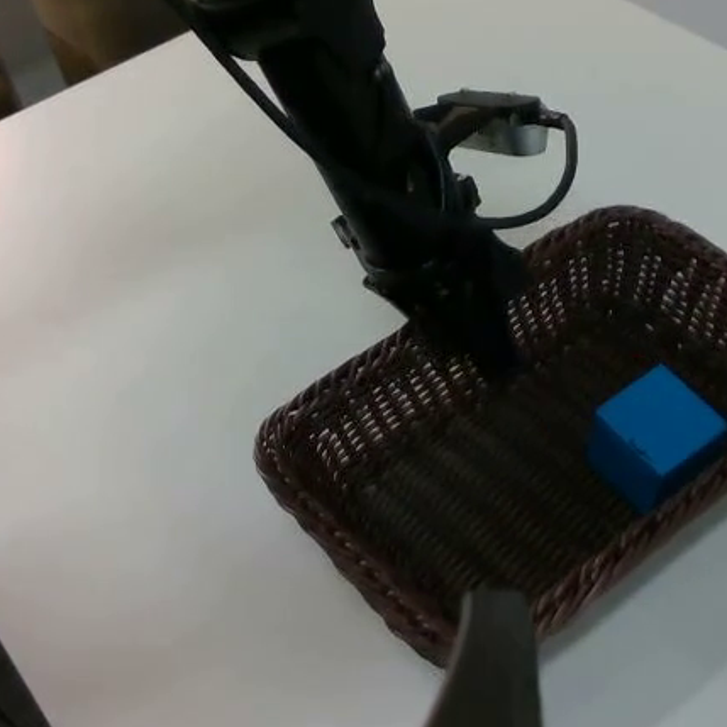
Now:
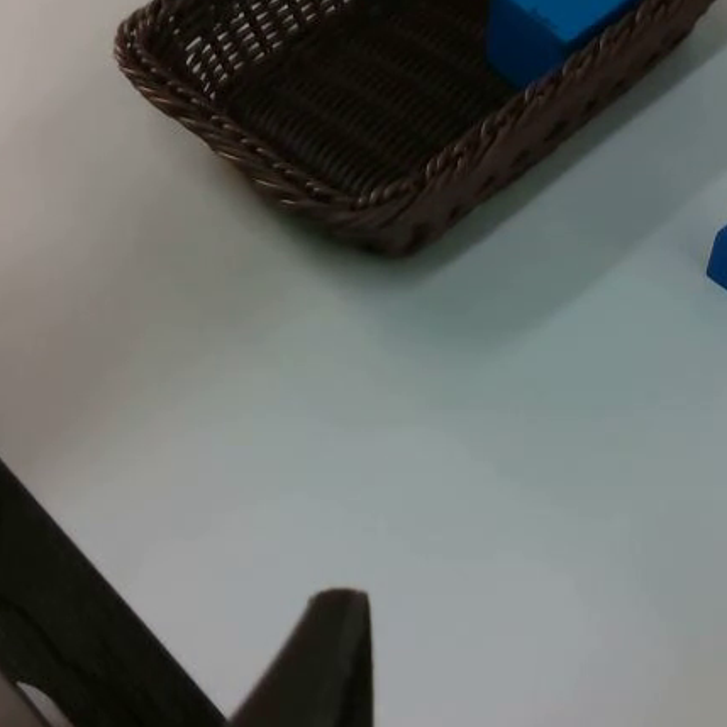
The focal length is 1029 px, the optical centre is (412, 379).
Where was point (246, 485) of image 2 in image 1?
out of view
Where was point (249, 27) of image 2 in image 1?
[372, 415]
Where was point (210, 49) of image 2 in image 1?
[336, 437]
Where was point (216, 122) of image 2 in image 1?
[338, 540]
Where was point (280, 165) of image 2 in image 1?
[393, 592]
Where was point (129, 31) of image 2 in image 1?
[268, 434]
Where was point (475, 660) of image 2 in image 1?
out of view
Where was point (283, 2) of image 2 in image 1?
[403, 392]
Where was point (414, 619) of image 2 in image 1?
out of view
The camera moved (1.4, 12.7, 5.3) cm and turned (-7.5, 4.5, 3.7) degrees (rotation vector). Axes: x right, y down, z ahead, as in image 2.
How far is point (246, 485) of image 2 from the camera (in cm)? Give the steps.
Match in image 1: out of view, so can't triangulate
Depth by eye ≈ 41.2 cm
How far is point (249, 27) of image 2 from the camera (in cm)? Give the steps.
Match in image 1: (372, 415)
Lens distortion: small
Corrected for the turn = (372, 415) rotated by (7.5, -4.5, -3.7) degrees = (288, 285)
Disparity in y = 285 - 27 = 258 px
Pixels from centre = 285 - 379 = -94 px
Depth = (focal length × move down - pixels from centre × move ahead) / disparity = (1029 × 12.7 - (-94) × 5.3) / 258 = (13068.3 - (-498.2)) / 258 = 13566.5 / 258 = 52.6 cm
